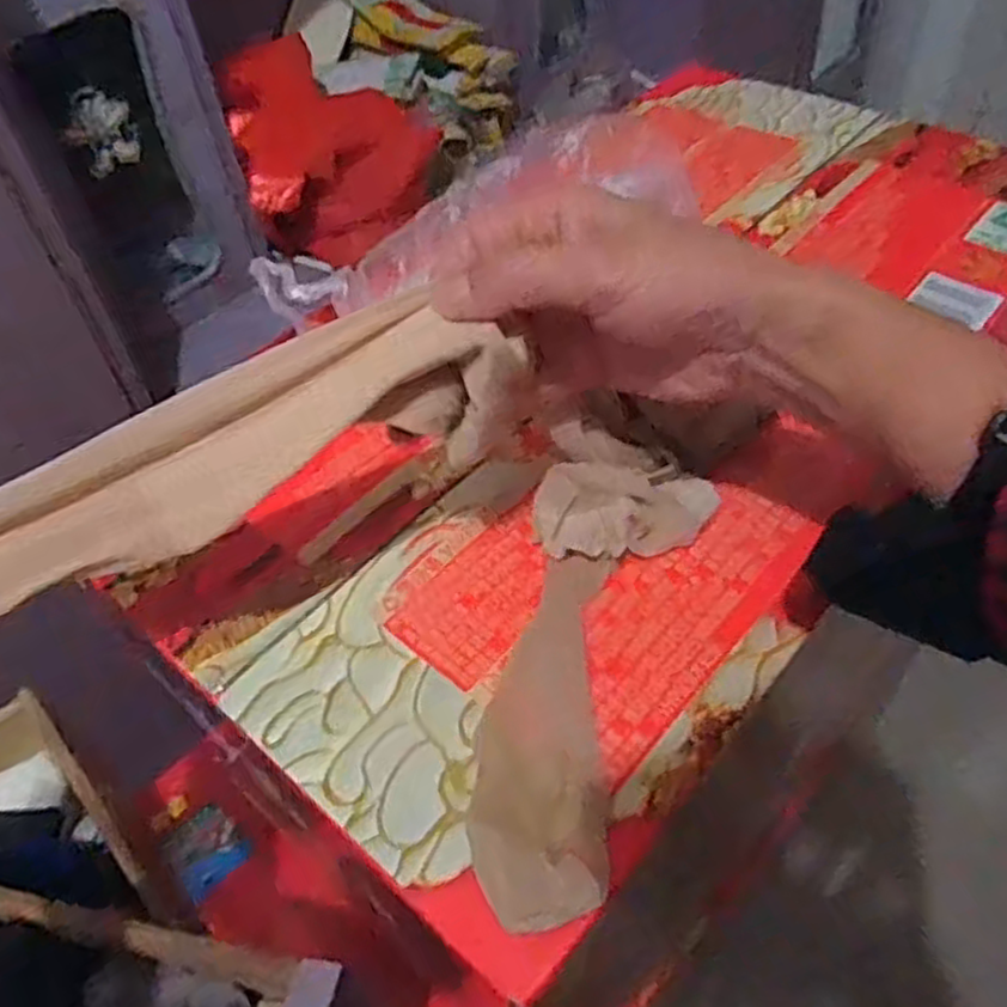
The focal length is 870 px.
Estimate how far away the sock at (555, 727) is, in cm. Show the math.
Edges: (636, 471), (505, 930)
Real size ~ 18.9 cm
Apparent size = sqrt((636 - 505)**2 + (930 - 471)**2) = 477 px
Depth = focal length * real size / apparent size = 870 * 18.9 / 477 = 34.5 cm
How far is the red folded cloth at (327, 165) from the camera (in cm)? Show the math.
Edges: (217, 71), (420, 208)
Real size ~ 34.7 cm
Apparent size = sqrt((420 - 217)**2 + (208 - 71)**2) = 245 px
Depth = focal length * real size / apparent size = 870 * 34.7 / 245 = 123.2 cm
